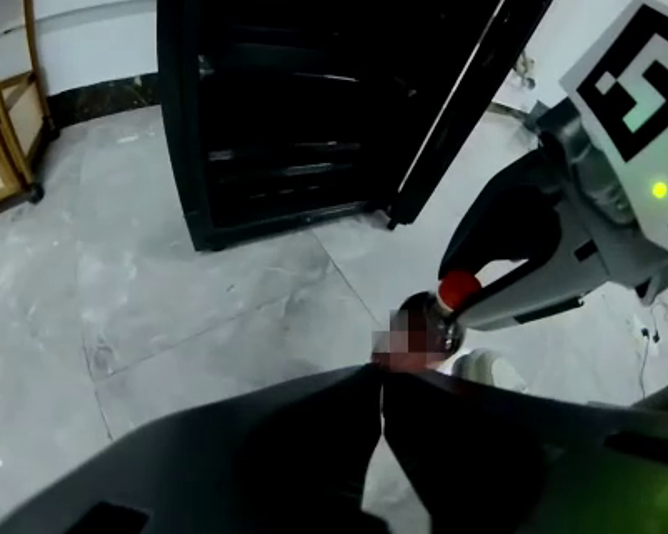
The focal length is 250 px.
1. Given the spot at (553, 85) and the spot at (477, 300), return the one farther from the camera.
The spot at (553, 85).
2. Tell me how much more distant the spot at (597, 346) is than the spot at (547, 125). Roughly is fine. Say it as you would aloud.
Forty centimetres.
3. Depth estimate for the spot at (547, 100), please. Roughly is fine. Say it as you would aloud.
One hundred seventy-one centimetres.
4. The spot at (580, 118) or the spot at (557, 341): which one is nearer the camera?
The spot at (580, 118).
5. What is the true 3D distance from the spot at (477, 300) to the spot at (597, 346)? Roughly is fine. Say it as you would aloud.
Seventy-eight centimetres.
6. Please compute the straight-line distance between the spot at (553, 85) and the spot at (557, 341). Roughly is fine. Say it as you would aloud.
Two hundred eighty-four centimetres.
7. Can you measure the spot at (547, 125) to the spot at (547, 100)? Roughly is fine. Say it as you would aloud.
Three hundred fourteen centimetres.
